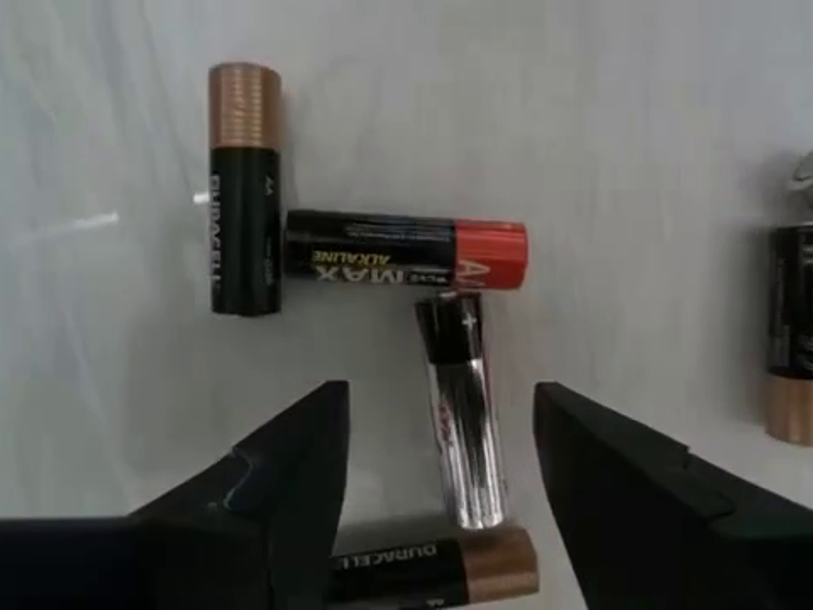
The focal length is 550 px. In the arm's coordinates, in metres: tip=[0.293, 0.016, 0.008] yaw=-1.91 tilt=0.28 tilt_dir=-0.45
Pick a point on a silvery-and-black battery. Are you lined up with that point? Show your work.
Silvery-and-black battery: pixel (459, 422)
Where the gripper would land: (438, 396)
Gap right in the picture ≈ 0.004 m
Gap up in the picture ≈ -0.005 m
Picture right, in the arm's axes = (cos(yaw), sin(yaw)) = (cos(-1.91), sin(-1.91)) = (-0.333, -0.943)
Picture up, in the arm's axes = (-sin(yaw), cos(yaw)) = (0.943, -0.333)
Move = gap right * picture right + gap up * picture up = 0.004 * (-0.333, -0.943) + (-0.005) * (0.943, -0.333) = (-0.006, -0.002) m
New position = tip + move = (0.293, 0.016) + (-0.006, -0.002) = (0.287, 0.014) m
Length of the move = sqrt((-0.006)^2 + (-0.002)^2) = 0.006 m
Lined up (within 0.02 m)? 0.006 < 0.02, so yes
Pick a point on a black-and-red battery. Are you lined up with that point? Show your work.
Black-and-red battery: pixel (409, 251)
Where the gripper would land: (438, 396)
Gap right in the picture ≈ -0.007 m
Gap up in the picture ≈ 0.029 m
Picture right, in the arm's axes = (cos(yaw), sin(yaw)) = (cos(-1.91), sin(-1.91)) = (-0.333, -0.943)
Picture up, in the arm's axes = (-sin(yaw), cos(yaw)) = (0.943, -0.333)
Move = gap right * picture right + gap up * picture up = -0.007 * (-0.333, -0.943) + 0.029 * (0.943, -0.333) = (0.030, -0.003) m
New position = tip + move = (0.293, 0.016) + (0.030, -0.003) = (0.323, 0.013) m
Length of the move = sqrt(0.030^2 + (-0.003)^2) = 0.030 m
Lined up (within 0.02 m)? 0.030 >= 0.02, so no
